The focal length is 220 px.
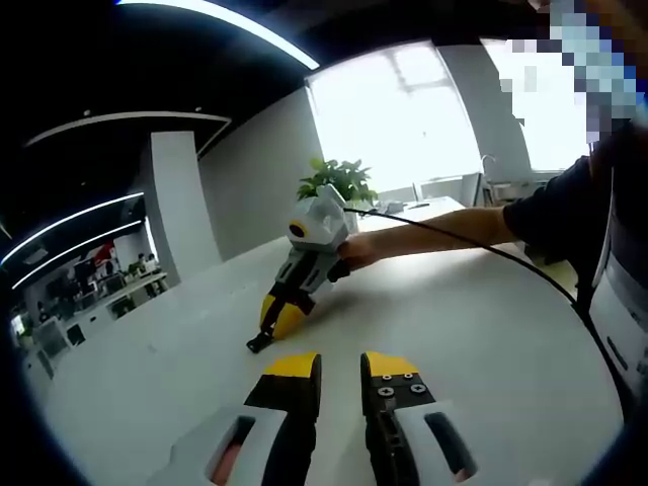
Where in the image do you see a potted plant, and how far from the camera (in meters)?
[339,180], 0.943 meters

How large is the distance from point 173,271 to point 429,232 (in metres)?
3.256

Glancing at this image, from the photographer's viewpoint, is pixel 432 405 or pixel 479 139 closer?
pixel 432 405

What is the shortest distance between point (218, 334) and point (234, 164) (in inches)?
138.08

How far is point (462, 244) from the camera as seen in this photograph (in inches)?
11.88

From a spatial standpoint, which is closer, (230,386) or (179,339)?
(230,386)

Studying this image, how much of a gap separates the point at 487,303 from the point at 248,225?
348.3 centimetres

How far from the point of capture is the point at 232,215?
3341 millimetres

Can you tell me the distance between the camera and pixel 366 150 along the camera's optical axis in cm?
236.3

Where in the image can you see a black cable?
(475,243)

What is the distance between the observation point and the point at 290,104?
245.1 centimetres

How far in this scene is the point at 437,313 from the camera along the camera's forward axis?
0.210m

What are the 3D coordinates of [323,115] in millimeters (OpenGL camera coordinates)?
(-123, 1800, -2392)

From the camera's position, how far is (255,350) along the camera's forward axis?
214mm

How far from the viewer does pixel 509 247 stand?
301 millimetres

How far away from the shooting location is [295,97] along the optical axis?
7.848ft

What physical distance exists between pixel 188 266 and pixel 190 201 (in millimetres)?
970

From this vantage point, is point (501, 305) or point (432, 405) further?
point (501, 305)

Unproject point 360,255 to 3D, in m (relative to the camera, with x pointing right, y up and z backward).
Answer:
(0.040, -0.004, -0.305)
